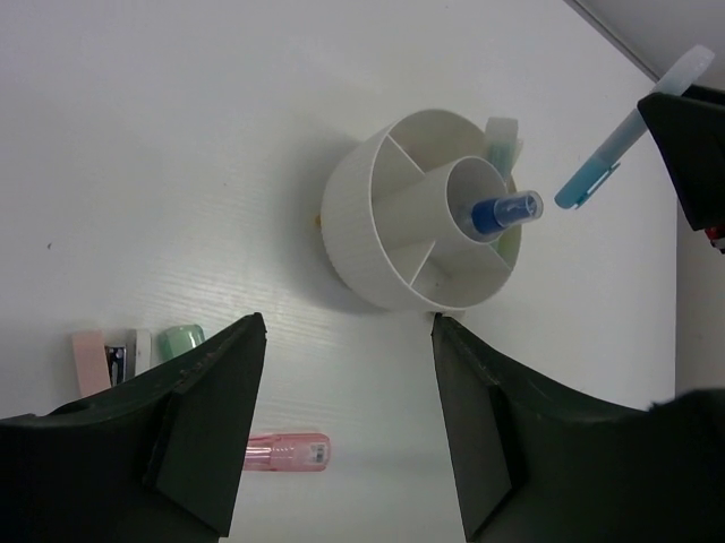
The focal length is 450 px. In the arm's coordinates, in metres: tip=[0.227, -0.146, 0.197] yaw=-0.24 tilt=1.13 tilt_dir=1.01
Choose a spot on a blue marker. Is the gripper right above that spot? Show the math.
Blue marker: at (693, 62)
Where the gripper would land: (198, 337)
Gap right in the image ≈ 0.187 m
Gap up in the image ≈ 0.143 m
Image right, in the arm's axes = (cos(yaw), sin(yaw)) = (cos(-0.24), sin(-0.24)) = (0.971, -0.238)
Image up, in the arm's axes = (-sin(yaw), cos(yaw)) = (0.238, 0.971)
Move = gap right × image right + gap up × image up = 0.187 × (0.971, -0.238) + 0.143 × (0.238, 0.971) = (0.216, 0.094) m
Goal = tip + move = (0.227, -0.146) + (0.216, 0.094) = (0.443, -0.052) m
Length of the move = √(0.216² + 0.094²) = 0.236 m
Lined up (within 0.02 m)? 0.236 ≥ 0.02, so no
